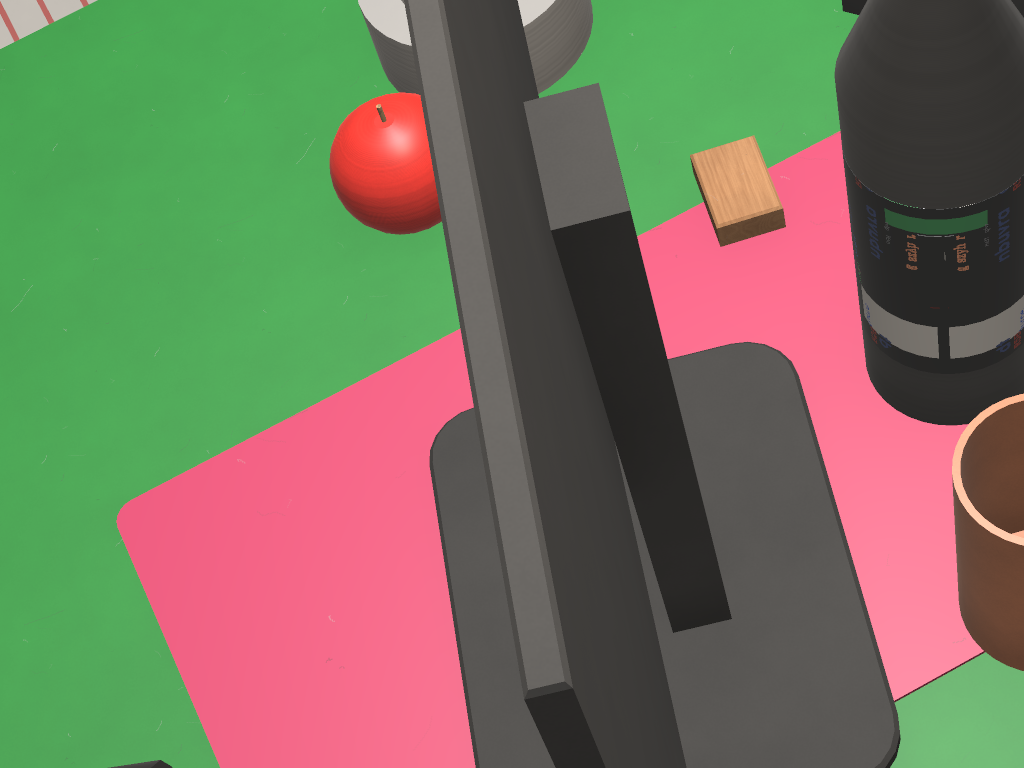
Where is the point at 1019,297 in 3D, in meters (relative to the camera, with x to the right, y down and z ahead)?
(0.205, -0.035, 0.816)

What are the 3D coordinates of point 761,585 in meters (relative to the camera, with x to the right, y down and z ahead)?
(0.104, 0.084, 0.841)

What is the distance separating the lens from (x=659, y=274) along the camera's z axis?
95.5 centimetres

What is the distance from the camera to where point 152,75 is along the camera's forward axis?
1105 millimetres

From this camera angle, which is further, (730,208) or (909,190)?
(730,208)

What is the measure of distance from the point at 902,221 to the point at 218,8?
49.5 centimetres

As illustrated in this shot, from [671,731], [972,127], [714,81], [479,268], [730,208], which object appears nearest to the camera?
[479,268]

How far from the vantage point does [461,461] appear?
2.973ft

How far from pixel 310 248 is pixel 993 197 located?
0.38 meters

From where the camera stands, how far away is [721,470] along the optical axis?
876mm

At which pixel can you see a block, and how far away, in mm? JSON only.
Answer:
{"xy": [737, 191], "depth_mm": 952}

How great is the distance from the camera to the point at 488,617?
859mm

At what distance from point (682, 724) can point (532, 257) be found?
0.35 m

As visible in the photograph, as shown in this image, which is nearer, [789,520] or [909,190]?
[909,190]

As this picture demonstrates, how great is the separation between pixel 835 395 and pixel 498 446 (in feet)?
1.86

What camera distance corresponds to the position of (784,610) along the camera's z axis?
0.83 m

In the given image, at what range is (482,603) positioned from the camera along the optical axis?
2.831 feet

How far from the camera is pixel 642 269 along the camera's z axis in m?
0.64
